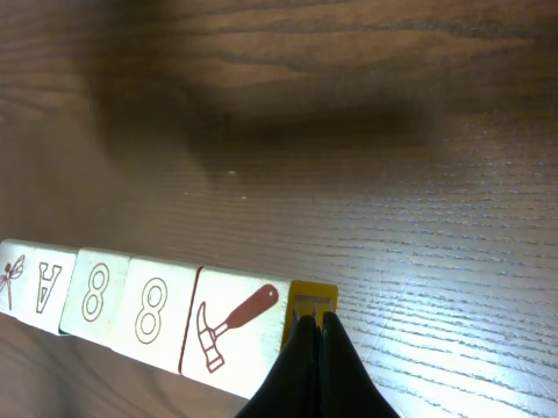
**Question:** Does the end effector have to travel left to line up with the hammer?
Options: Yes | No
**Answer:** Yes

